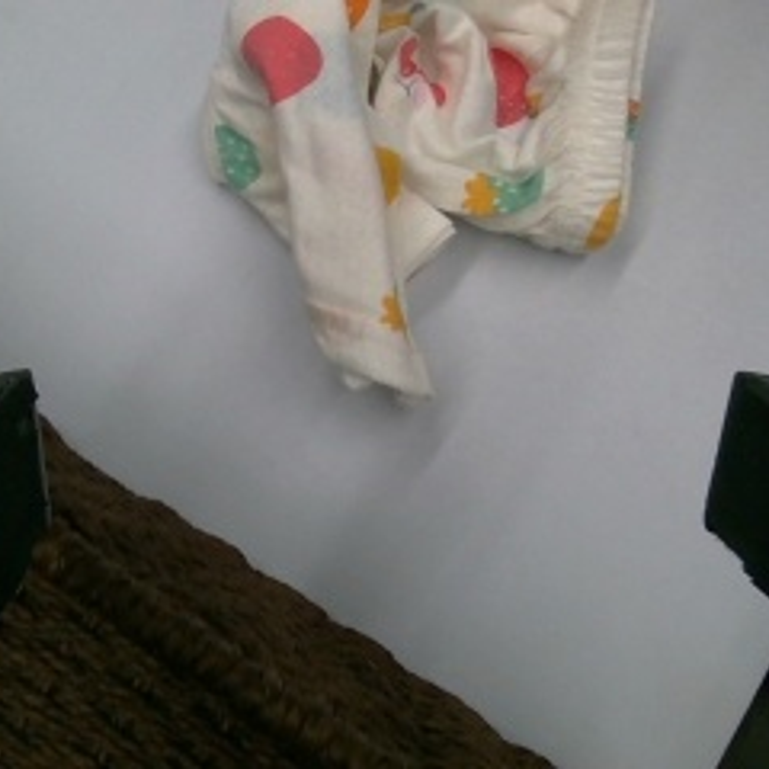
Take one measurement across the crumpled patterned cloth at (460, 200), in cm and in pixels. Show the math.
Physical size ≈ 12.2 cm
Endpoints: (245, 200), (626, 200)
Apparent size = 626 − 245 = 381 px
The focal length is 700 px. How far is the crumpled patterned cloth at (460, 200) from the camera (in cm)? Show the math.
Distance = focal length × physical size ÷ apparent size = 700 × 12.2 ÷ 381 = 22.4 cm
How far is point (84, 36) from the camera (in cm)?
27.5
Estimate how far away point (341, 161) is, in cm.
19.4
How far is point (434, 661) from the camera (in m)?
0.201
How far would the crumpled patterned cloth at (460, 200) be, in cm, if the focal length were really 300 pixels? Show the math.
Distance = focal length × physical size ÷ apparent size = 300 × 12.2 ÷ 381 = 9.6 cm
